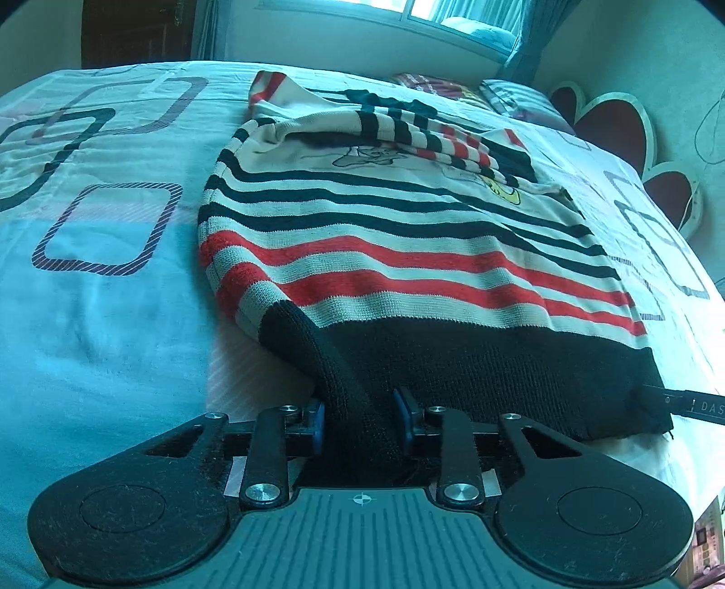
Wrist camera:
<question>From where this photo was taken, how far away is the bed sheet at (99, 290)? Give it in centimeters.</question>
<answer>The bed sheet at (99, 290) is at a depth of 15.6 cm.</answer>
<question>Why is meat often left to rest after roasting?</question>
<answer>So it keeps more of its juices</answer>
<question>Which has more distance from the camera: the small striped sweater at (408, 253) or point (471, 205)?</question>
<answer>Of the pair point (471, 205) and the small striped sweater at (408, 253), the one farther out is point (471, 205).</answer>
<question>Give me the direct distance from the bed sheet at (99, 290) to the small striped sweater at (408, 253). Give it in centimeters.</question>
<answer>Measured point to point, the bed sheet at (99, 290) and the small striped sweater at (408, 253) are 20.7 cm apart.</answer>
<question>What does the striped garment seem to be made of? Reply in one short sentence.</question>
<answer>It seems to be made of knitted fabric.</answer>
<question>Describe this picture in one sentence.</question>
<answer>A black gripper reaches toward a striped knitted garment laid out on a bed, with a window and curtains in the background.</answer>
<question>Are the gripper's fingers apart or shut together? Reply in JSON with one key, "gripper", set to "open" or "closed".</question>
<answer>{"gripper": "open"}</answer>
